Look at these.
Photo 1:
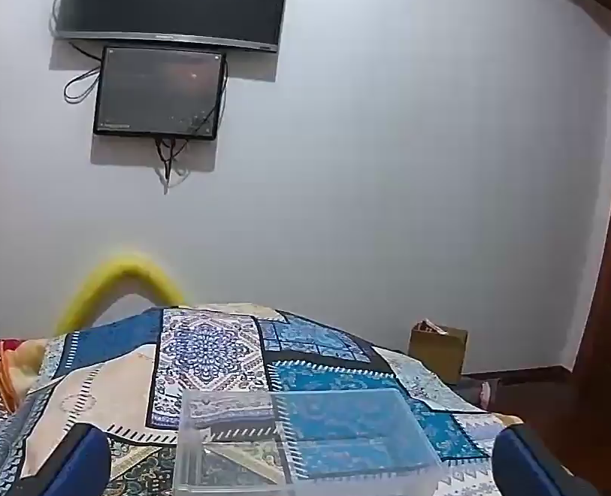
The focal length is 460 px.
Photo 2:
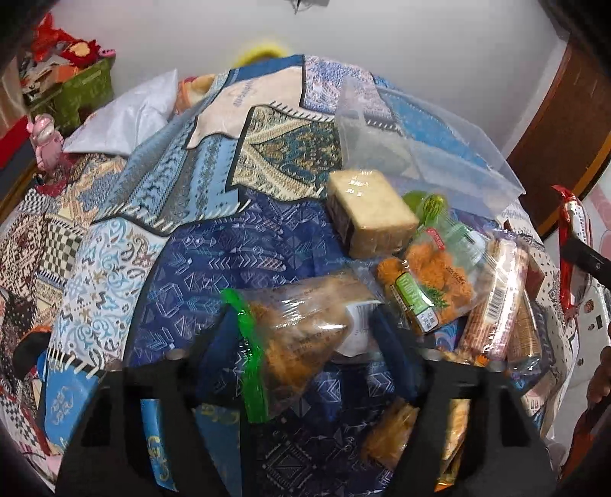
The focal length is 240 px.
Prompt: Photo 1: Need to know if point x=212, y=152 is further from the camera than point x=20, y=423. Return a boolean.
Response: true

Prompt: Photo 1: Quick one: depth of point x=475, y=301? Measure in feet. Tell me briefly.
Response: Depth: 6ft.

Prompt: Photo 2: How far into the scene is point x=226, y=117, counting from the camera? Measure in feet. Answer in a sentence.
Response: Point x=226, y=117 sits about 1ft away.

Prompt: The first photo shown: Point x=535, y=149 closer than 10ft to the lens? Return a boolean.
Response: true

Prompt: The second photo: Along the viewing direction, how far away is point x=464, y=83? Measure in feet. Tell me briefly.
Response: About 3ft from the camera.

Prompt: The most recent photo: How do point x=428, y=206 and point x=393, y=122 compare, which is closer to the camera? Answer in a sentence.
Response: It looks like point x=428, y=206 is nearer.

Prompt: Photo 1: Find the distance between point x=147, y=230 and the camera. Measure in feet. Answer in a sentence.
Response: Its depth is about 5ft.

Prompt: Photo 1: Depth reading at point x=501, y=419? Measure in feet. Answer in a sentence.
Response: I'd say 2ft.

